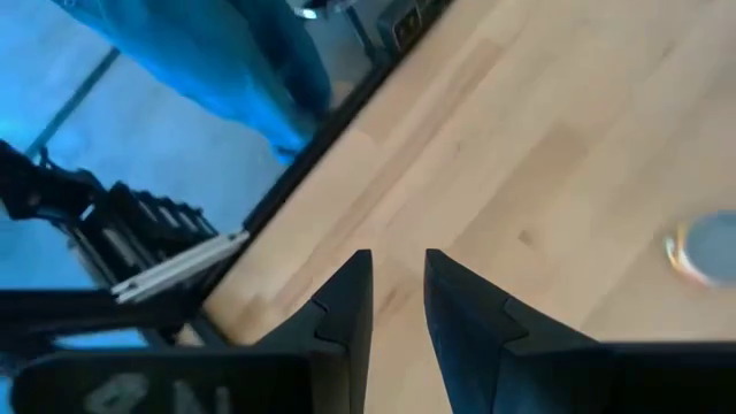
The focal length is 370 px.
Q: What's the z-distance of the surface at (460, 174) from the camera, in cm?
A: It's about 41.9 cm away.
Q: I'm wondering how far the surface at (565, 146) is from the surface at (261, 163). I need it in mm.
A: Close to 1183 mm.
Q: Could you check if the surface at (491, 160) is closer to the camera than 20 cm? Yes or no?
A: No.
